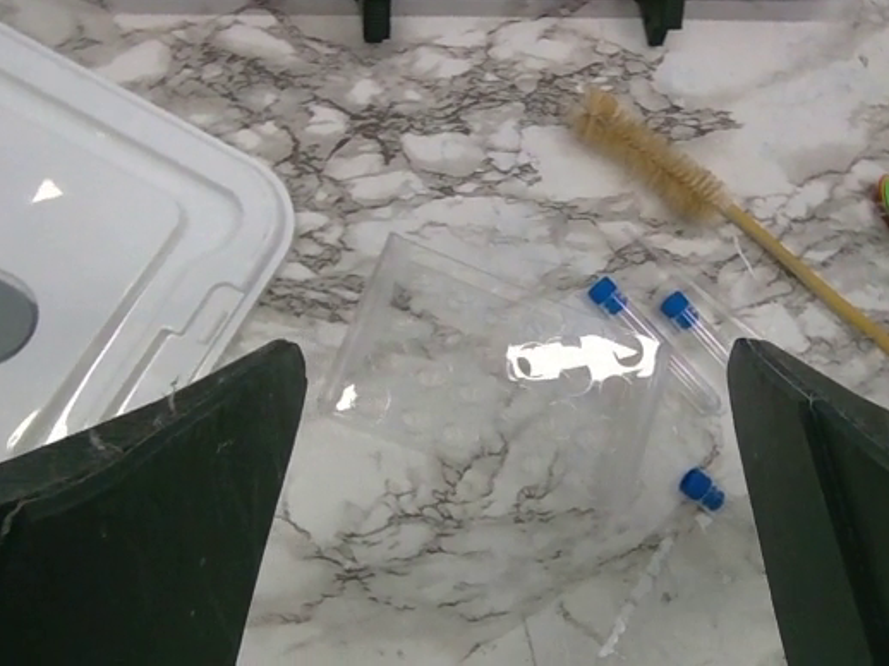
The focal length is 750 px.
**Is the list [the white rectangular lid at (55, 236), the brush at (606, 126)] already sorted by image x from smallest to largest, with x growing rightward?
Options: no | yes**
yes

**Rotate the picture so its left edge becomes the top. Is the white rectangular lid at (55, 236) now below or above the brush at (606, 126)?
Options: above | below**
above

